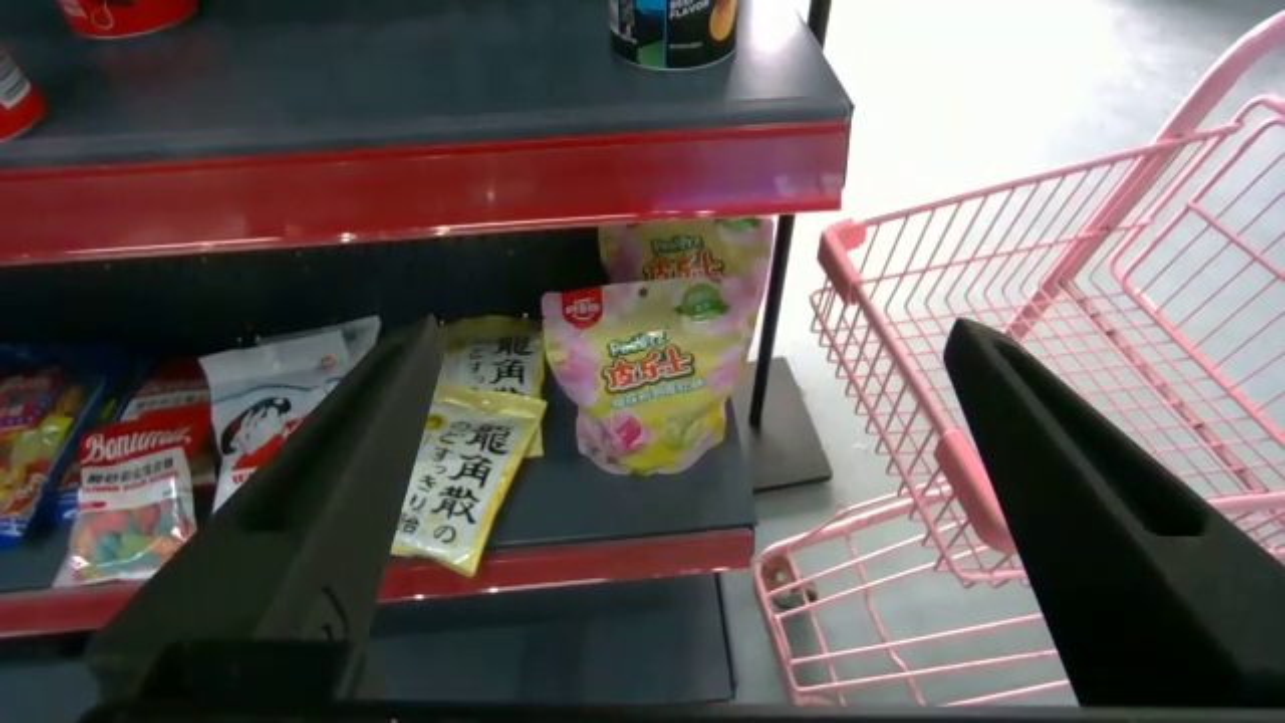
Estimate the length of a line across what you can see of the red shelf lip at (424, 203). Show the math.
Actual size: about 3.8 cm
Edge pixels: (421, 147), (427, 235)
Size in pixels = sqrt((427 - 421)^2 + (235 - 147)^2) = 88 px
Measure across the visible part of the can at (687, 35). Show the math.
Actual size: about 5.9 cm
Edge pixels: (611, 35), (735, 35)
Size in pixels = 735 - 611 = 124 px
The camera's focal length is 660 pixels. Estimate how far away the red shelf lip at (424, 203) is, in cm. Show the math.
Depth = focal length * actual size / size in pixels = 660 * 3.8 / 88 = 28.5 cm
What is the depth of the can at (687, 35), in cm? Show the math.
Depth = focal length * actual size / size in pixels = 660 * 5.9 / 124 = 31.4 cm
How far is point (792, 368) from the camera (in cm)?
136.4
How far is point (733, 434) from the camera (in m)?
0.67
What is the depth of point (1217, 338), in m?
1.40
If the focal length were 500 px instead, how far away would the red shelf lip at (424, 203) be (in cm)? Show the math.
Depth = focal length * actual size / size in pixels = 500 * 3.8 / 88 = 21.6 cm
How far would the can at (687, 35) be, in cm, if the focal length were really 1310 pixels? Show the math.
Depth = focal length * actual size / size in pixels = 1310 * 5.9 / 124 = 62.3 cm
